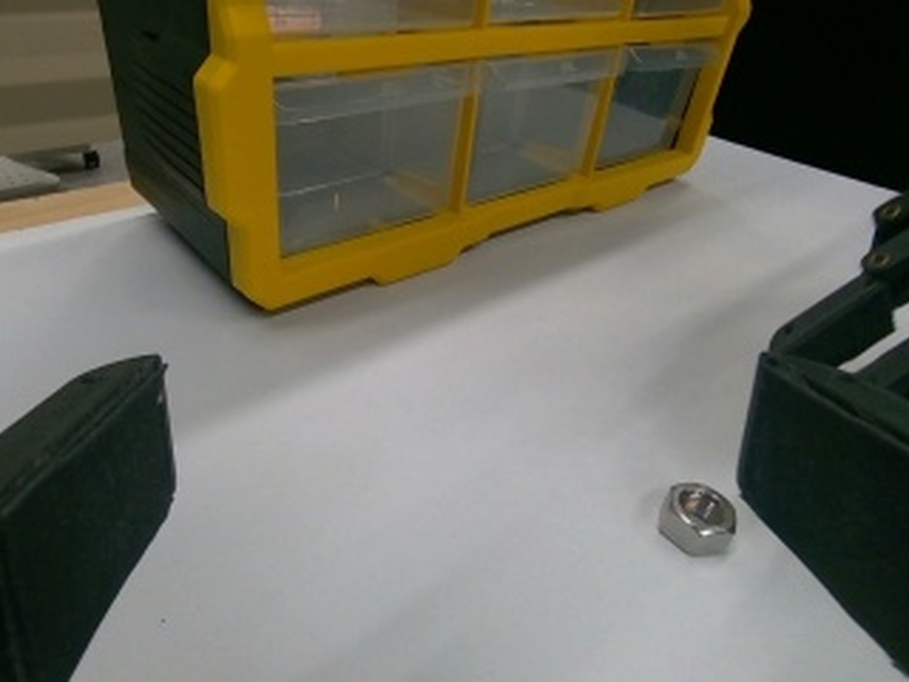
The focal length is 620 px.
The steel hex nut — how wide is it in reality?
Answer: 0.023 meters
